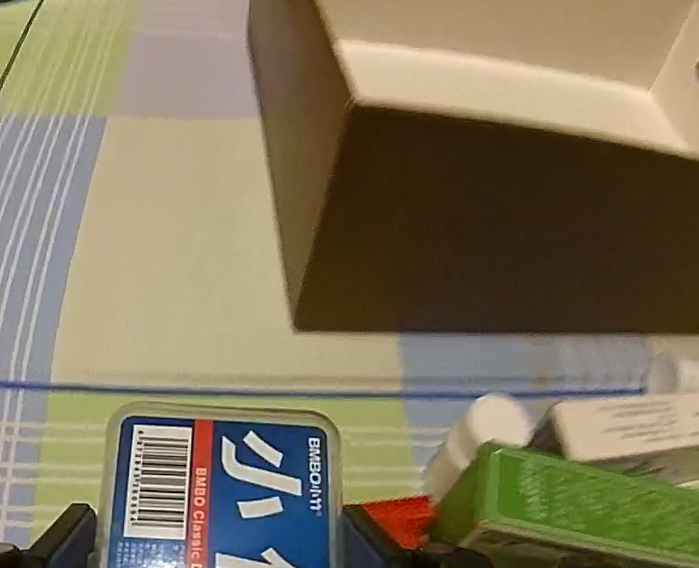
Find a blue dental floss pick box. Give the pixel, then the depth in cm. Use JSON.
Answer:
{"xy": [222, 524], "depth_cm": 13.1}

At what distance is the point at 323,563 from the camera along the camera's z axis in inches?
5.11

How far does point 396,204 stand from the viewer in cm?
23.5

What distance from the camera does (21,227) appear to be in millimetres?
291

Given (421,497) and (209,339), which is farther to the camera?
(209,339)

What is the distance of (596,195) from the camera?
0.806ft

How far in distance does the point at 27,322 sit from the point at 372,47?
308 mm

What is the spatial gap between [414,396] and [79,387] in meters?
0.139

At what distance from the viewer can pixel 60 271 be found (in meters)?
0.281

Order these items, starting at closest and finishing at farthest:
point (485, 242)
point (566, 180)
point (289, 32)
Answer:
point (566, 180) → point (485, 242) → point (289, 32)

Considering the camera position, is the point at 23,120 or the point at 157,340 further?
the point at 23,120

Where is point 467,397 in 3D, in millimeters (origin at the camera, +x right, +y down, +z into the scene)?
(53, 49, 291)

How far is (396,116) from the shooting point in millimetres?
205

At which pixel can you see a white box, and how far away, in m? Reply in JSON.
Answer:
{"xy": [669, 429], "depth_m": 0.260}

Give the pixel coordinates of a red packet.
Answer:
(394, 519)

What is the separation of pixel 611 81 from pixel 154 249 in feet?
1.320

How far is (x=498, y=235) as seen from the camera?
25.7 cm

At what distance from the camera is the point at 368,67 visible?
43.8cm

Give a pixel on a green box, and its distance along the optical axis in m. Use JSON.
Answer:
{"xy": [597, 524], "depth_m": 0.203}

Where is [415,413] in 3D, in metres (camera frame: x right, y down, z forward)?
(0.029, 0.053, 0.280)

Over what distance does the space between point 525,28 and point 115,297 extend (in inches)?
13.98
